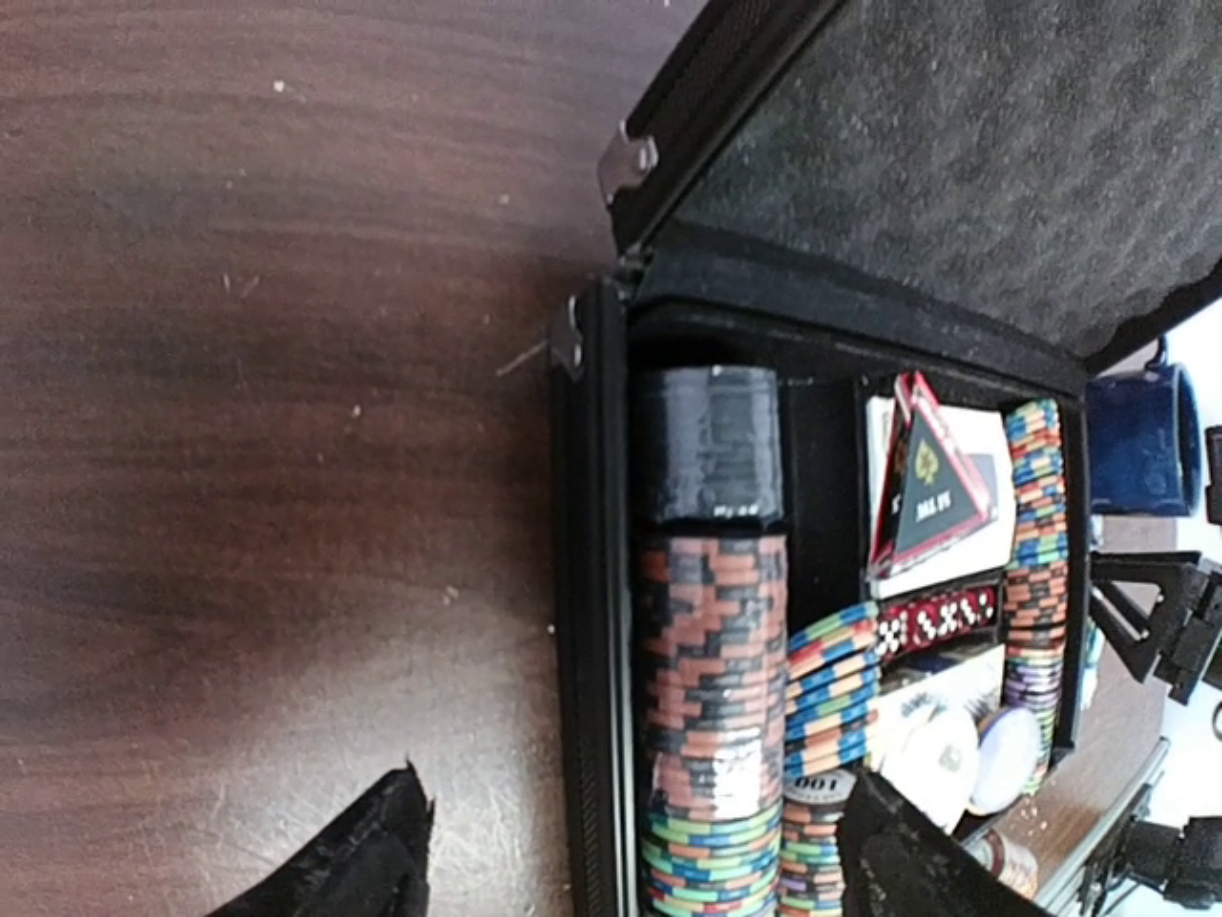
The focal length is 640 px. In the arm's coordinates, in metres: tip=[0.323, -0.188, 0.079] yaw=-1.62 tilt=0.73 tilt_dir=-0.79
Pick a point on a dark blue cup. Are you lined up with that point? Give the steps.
Dark blue cup: pixel (1142, 425)
Where the gripper would land if it went straight down: (488, 707)
Gap right in the image ~ 0.318 m
Gap up in the image ~ 0.099 m
Image right, in the arm's axes = (cos(yaw), sin(yaw)) = (cos(-1.62), sin(-1.62)) = (-0.049, -0.999)
Image up, in the arm's axes = (-sin(yaw), cos(yaw)) = (0.999, -0.049)
Move = gap right * image right + gap up * image up = 0.318 * (-0.049, -0.999) + 0.099 * (0.999, -0.049) = (0.083, -0.323) m
Target = tip + move = (0.323, -0.188) + (0.083, -0.323) = (0.406, -0.511) m
Length of the move = sqrt(0.083**2 + (-0.323)**2) = 0.333 m
Lined up (within 0.02 m)? 0.333 >= 0.02, so no
